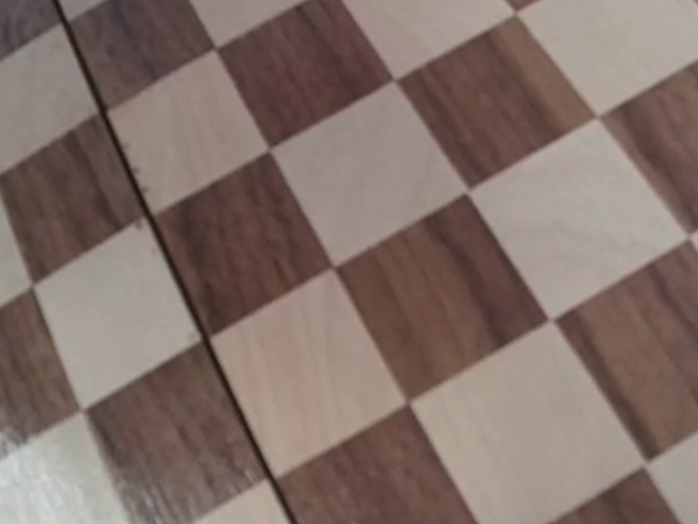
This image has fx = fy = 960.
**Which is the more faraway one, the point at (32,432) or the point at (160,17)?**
The point at (160,17).

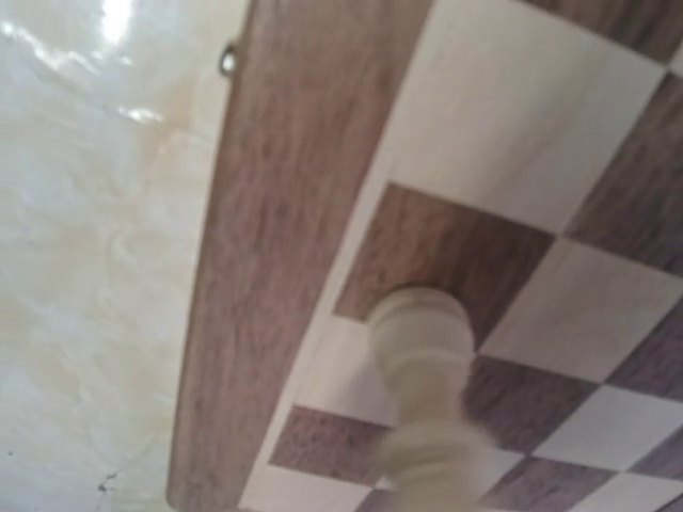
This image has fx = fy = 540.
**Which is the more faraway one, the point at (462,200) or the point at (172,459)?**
The point at (172,459).

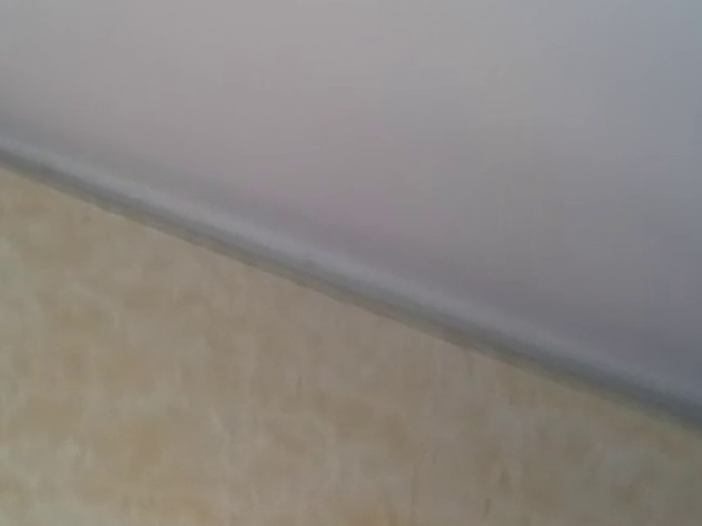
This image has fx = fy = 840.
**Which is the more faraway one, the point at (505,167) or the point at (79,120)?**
The point at (79,120).

